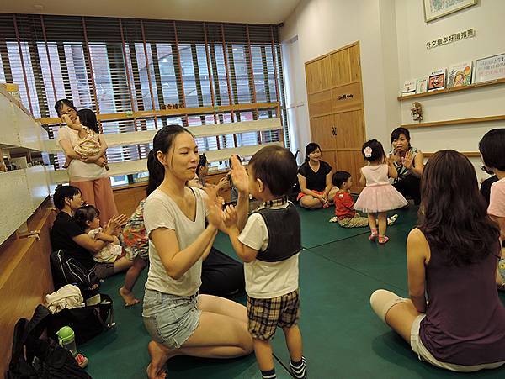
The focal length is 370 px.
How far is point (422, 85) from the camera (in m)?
5.059
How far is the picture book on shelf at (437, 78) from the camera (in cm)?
483.2
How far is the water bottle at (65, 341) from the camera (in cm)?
204.9
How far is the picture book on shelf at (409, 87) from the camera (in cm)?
526.6
